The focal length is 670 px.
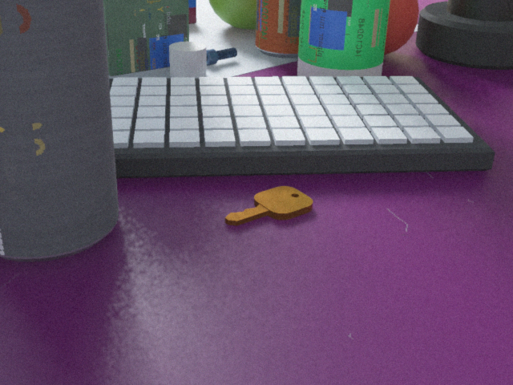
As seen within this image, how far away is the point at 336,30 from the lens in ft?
1.57

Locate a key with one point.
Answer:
[274,206]

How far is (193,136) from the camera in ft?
1.20

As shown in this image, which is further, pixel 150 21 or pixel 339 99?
pixel 150 21

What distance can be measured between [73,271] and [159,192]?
0.08 m

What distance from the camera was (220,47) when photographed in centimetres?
58.7

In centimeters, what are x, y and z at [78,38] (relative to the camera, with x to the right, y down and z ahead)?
(-6.6, -5.8, 25.2)

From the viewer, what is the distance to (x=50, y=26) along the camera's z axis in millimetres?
242

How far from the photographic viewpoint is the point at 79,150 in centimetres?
26.9

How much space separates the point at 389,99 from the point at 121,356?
0.856 ft

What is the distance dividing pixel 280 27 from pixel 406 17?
0.10 meters

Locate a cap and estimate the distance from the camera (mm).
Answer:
[187,59], 498 mm

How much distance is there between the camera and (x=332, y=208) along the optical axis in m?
0.33

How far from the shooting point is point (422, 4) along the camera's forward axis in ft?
2.55

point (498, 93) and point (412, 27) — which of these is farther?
point (412, 27)

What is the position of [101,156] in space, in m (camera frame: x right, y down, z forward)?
(-0.065, -0.015, 0.281)

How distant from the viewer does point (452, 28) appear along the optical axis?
0.55 metres

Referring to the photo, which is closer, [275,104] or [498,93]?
[275,104]

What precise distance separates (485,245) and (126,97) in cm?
23.1
